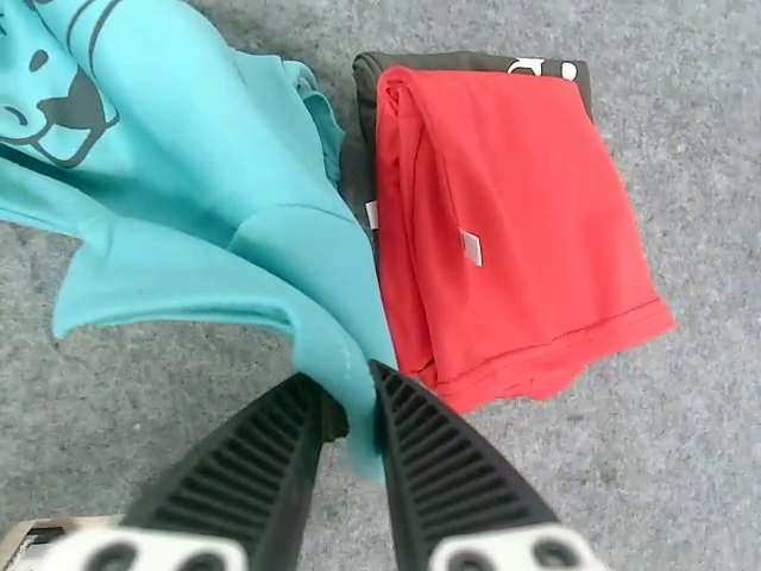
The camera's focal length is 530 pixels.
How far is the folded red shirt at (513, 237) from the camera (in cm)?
30.0
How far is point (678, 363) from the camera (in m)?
0.367
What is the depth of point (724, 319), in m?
0.379
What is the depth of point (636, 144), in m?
0.355
